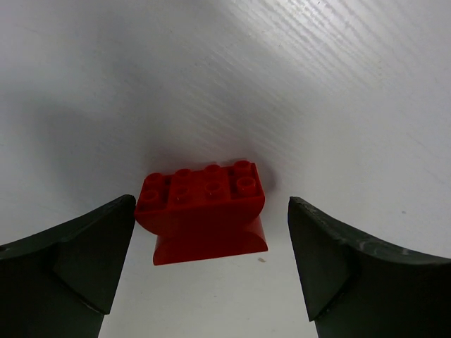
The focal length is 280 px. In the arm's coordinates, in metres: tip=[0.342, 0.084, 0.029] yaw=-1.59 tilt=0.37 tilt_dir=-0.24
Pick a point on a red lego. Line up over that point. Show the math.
Red lego: pixel (205, 211)
Going straight down, the gripper lands at: (210, 202)
Error right in the picture ≈ -0.003 m
Error up in the picture ≈ 0.007 m, after correcting for the viewing angle (in raw pixels, the point is below the landing spot)
Picture right, in the arm's axes = (cos(yaw), sin(yaw)) = (cos(-1.59), sin(-1.59)) = (-0.019, -1.000)
Picture up, in the arm's axes = (-sin(yaw), cos(yaw)) = (1.000, -0.019)
Move = error right × picture right + error up × picture up = -0.003 × (-0.019, -1.000) + 0.007 × (1.000, -0.019) = (0.007, 0.003) m
New position = tip + move = (0.342, 0.084) + (0.007, 0.003) = (0.349, 0.087) m
Distance to move = √(0.007² + 0.003²) = 0.008 m
Lined up before moving (within 0.02 m)? 0.008 < 0.02, so yes
